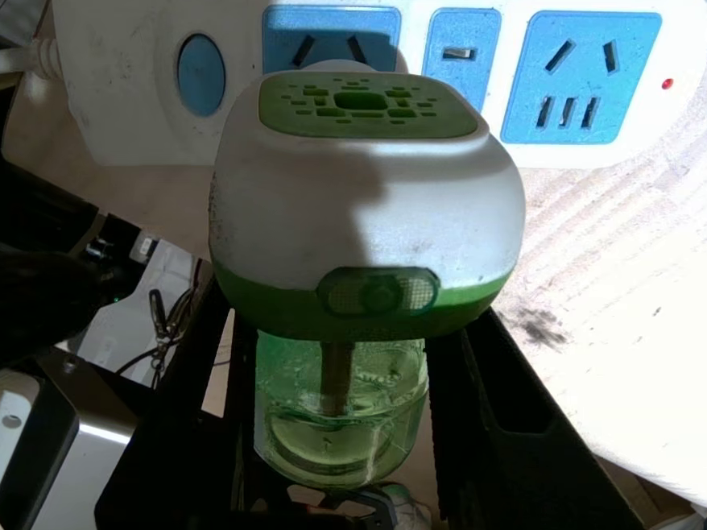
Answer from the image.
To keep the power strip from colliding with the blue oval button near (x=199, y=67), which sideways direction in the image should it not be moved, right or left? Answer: left
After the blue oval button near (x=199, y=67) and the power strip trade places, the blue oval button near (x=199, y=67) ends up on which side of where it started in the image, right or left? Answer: right
